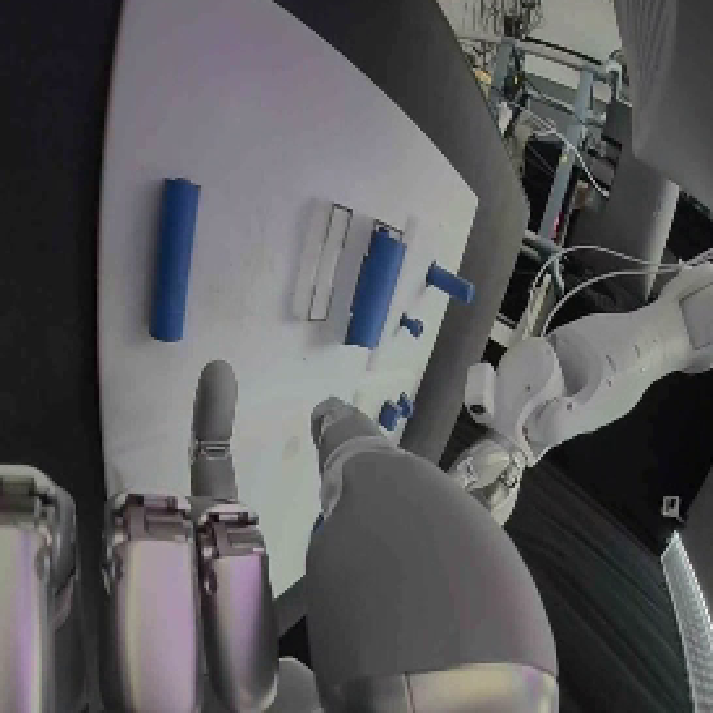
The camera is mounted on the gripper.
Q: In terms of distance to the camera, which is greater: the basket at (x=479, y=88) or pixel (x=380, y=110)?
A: I can't tell, because I don't see any basket.
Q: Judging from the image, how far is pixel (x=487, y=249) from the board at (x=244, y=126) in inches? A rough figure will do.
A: Somewhere around 17 inches.
